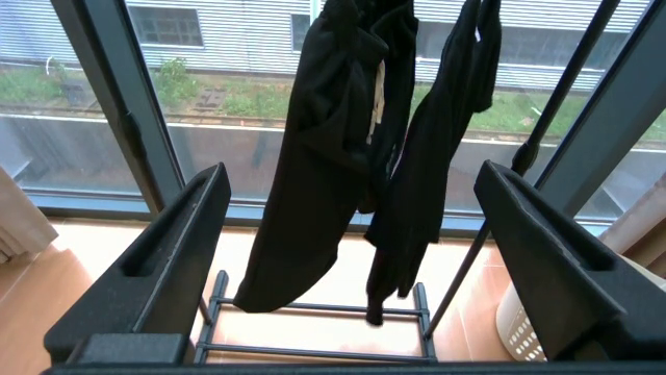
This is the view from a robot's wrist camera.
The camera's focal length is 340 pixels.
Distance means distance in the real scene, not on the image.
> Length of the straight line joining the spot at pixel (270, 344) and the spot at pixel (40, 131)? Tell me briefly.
About 116.1 centimeters.
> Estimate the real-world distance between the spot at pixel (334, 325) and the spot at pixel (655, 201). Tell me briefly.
Estimated: 101.8 centimeters.
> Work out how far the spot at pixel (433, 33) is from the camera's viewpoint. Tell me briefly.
Depth: 84.5 centimeters.
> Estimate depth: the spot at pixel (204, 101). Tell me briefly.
The depth is 106.5 centimeters.
